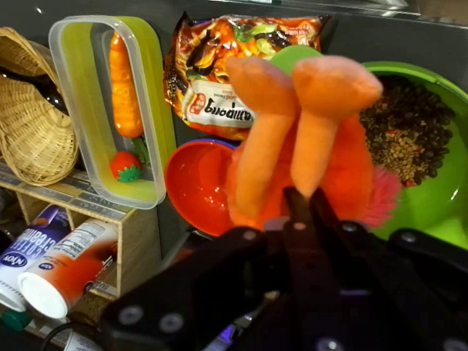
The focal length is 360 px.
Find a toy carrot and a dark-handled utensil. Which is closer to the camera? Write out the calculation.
Toy carrot: at (126, 115), depth ~ 44.3 cm
Dark-handled utensil: at (42, 83), depth ~ 49.4 cm
Depths: 44.3 < 49.4
Closer: toy carrot
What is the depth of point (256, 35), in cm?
34.4
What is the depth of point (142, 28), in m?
0.387
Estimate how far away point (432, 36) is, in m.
0.327
